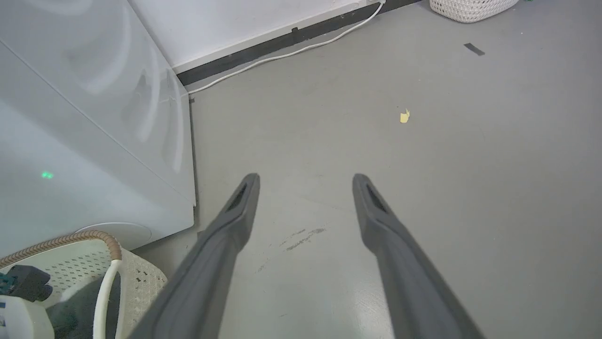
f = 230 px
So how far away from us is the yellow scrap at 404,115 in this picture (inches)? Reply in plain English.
From the lens, the yellow scrap at 404,115 is about 21.2 in away.
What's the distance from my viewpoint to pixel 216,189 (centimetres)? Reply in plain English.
The z-distance from the camera to pixel 216,189 is 51.0 cm.
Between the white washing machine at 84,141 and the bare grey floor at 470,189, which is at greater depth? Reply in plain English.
Of the white washing machine at 84,141 and the bare grey floor at 470,189, the more distant from the viewpoint is the bare grey floor.
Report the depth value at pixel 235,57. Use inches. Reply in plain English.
From where the picture was taken, pixel 235,57 is about 28.8 in away.
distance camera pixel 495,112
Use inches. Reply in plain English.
Looking through the camera, pixel 495,112 is about 19.7 in away.
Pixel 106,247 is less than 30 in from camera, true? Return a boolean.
True
